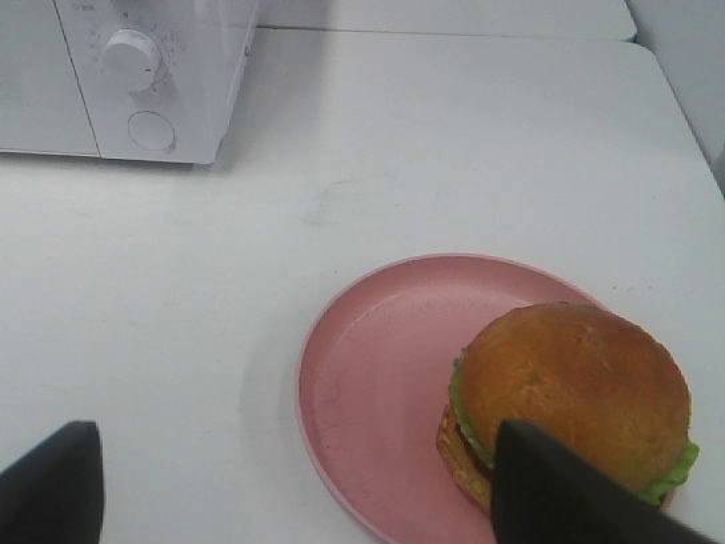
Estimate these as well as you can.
Would the horizontal pixel coordinate of the centre be smaller than that of the burger seen at (x=571, y=387)?
Answer: yes
From the middle of the image, which direction, right or left, should a sideways sweep go so that it reaches the border having never met the burger seen at (x=571, y=387)?
Answer: left
